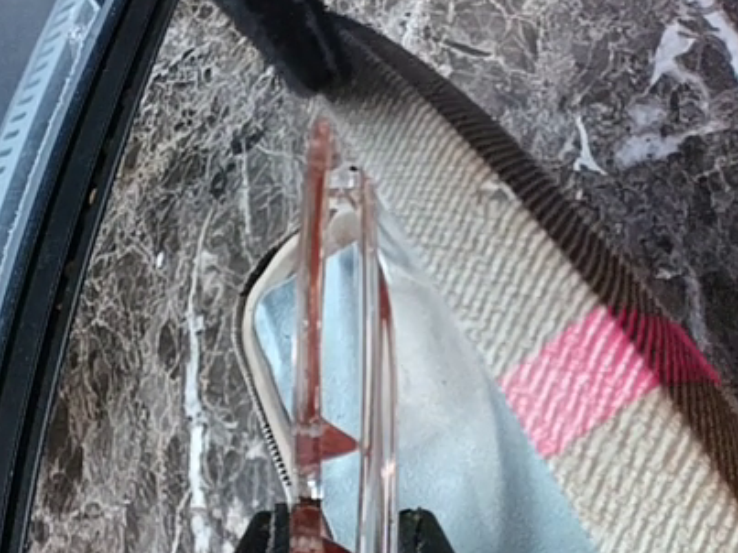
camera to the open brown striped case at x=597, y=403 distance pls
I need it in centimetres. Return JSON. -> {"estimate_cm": 5.3}
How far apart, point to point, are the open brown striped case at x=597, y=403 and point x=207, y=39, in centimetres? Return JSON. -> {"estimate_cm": 22.8}
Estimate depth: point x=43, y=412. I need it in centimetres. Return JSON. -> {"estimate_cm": 21.2}
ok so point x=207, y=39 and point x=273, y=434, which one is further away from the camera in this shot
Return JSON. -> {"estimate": "point x=207, y=39"}
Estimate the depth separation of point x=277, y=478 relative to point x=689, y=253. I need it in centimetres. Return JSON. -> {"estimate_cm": 3.1}
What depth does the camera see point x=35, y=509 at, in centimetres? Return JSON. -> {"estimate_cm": 19.8}
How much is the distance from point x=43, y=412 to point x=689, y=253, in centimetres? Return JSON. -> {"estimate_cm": 21.8}
